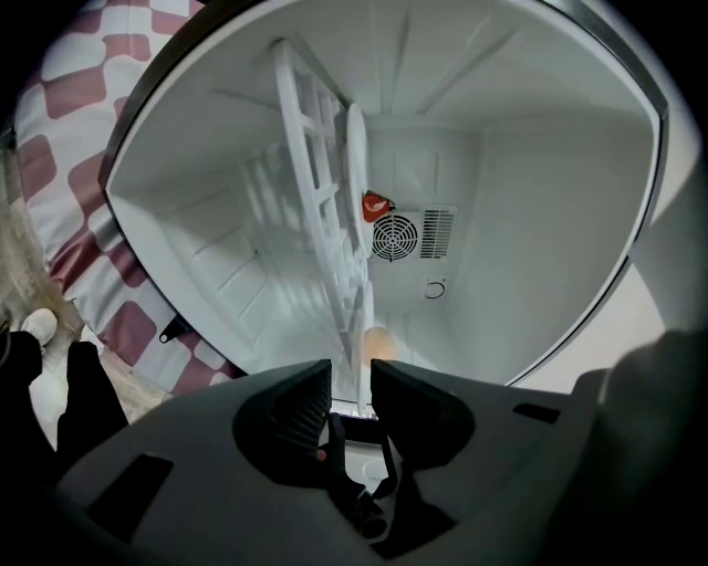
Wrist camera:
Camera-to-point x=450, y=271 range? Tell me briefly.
Looks like 11.5 inches.

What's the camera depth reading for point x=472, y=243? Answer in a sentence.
It's about 9.4 inches away.

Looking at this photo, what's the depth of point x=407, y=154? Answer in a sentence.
The depth is 7.5 inches.

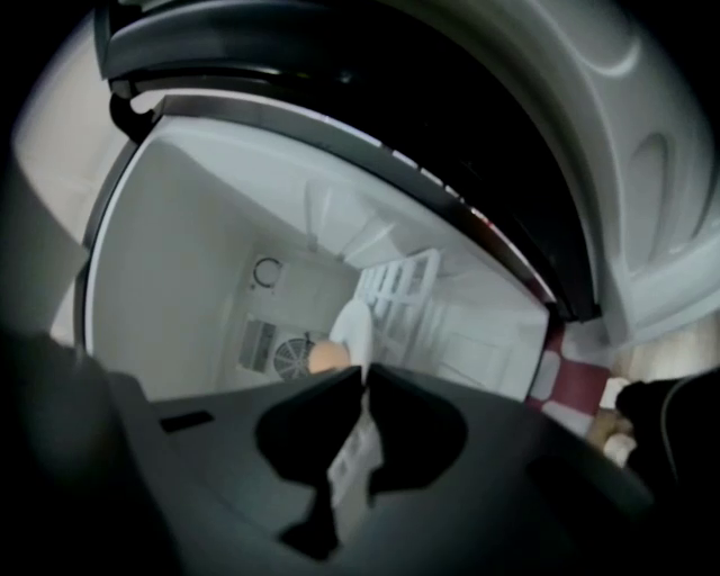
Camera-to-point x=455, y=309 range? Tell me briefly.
Looks like 12.2 inches.

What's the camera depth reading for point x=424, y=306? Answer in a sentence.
It's about 4.1 inches away.

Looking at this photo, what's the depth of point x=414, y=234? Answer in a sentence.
The depth is 4.0 inches.

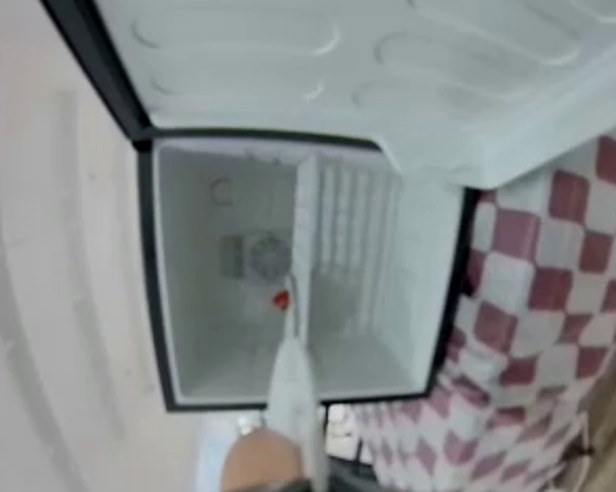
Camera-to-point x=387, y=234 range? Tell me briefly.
Looks like 25.6 inches.

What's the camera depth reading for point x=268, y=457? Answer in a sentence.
It's about 5.1 inches away.

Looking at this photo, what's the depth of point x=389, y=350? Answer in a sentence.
The depth is 24.2 inches.

